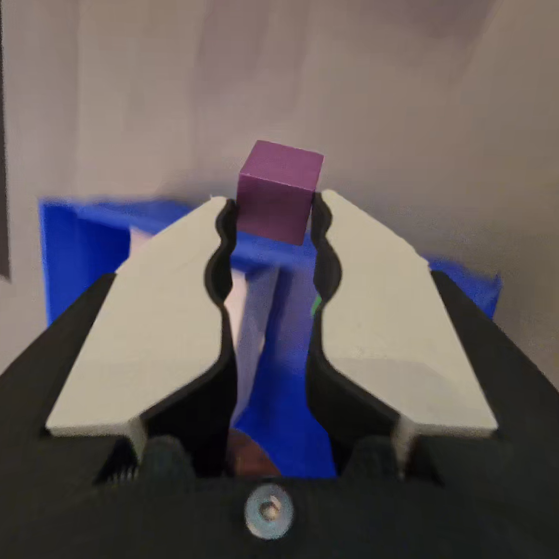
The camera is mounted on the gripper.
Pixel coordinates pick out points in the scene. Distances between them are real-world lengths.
The segment joining the point at [63, 39] and the point at [199, 313] has a length of 38.8 cm.
In camera coordinates, the point at [29, 16] has a depth of 34.6 cm.
When the point at [434, 66] and the point at [453, 253] are compared by camera distance, the farther is the point at [453, 253].
The depth at the point at [63, 39] is 34.0 cm.
